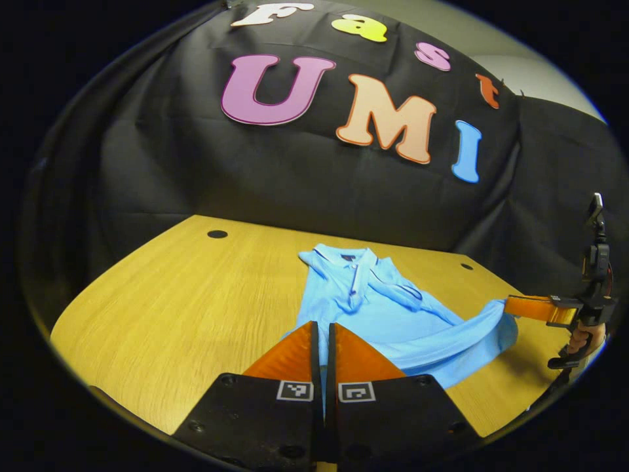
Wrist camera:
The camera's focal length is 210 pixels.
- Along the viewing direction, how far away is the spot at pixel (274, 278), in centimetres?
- 35.7 centimetres
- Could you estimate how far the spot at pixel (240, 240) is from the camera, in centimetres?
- 49.1 centimetres
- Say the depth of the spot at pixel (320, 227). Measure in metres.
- 0.645 metres
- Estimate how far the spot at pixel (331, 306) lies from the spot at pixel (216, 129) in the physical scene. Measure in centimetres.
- 59.6 centimetres
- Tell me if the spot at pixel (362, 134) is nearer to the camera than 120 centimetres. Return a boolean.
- true
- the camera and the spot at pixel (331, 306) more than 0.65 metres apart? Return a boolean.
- false
